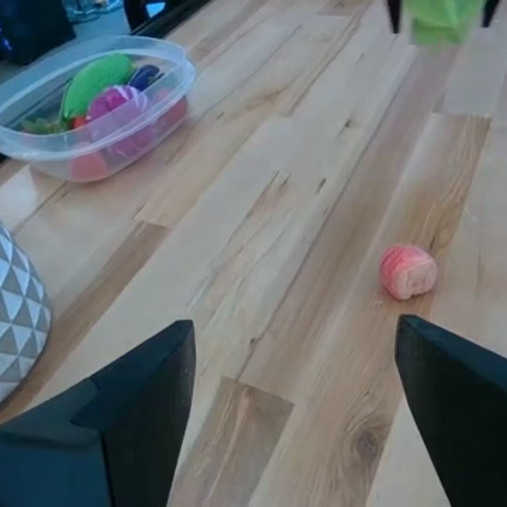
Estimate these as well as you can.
The fingertips would come level with the small pink toy fruit at pixel (407, 262) after a forward move of 12.0 centimeters.
